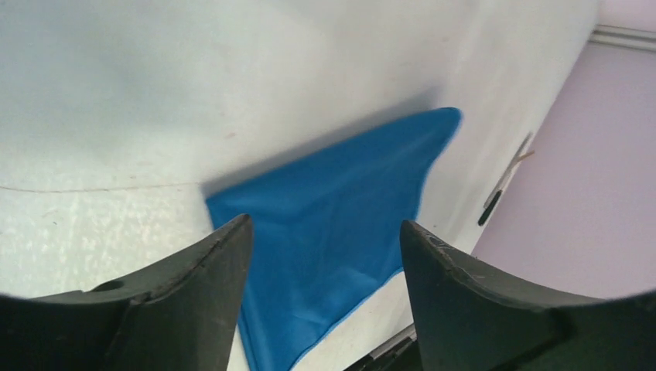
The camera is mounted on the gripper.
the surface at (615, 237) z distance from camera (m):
0.69
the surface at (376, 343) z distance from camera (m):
0.57
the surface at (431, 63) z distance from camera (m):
0.29
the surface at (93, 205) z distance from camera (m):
0.14
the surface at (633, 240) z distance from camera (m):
0.67
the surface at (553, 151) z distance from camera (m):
0.76
